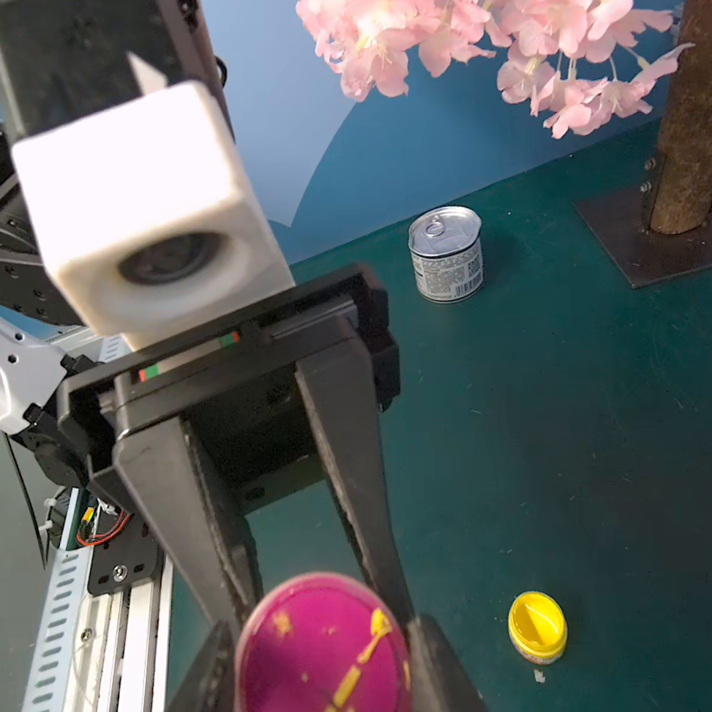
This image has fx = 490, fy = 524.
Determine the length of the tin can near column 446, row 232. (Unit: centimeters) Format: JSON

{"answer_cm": 9.7}

